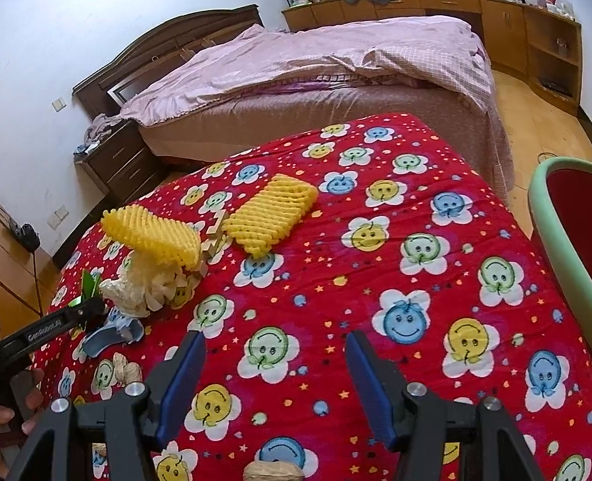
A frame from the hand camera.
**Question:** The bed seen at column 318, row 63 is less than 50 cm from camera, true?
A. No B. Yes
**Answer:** A

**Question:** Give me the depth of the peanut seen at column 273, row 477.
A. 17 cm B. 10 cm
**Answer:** B

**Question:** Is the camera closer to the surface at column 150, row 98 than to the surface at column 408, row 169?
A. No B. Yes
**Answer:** A

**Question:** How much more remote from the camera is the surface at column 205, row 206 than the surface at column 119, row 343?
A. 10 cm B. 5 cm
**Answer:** A

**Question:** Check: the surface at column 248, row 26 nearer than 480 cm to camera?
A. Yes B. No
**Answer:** A

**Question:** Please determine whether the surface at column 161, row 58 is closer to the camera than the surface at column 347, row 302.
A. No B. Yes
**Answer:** A

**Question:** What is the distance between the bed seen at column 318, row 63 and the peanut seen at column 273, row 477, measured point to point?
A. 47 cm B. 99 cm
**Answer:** B

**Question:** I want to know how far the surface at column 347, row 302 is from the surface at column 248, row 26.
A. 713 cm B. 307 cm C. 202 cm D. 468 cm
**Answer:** B

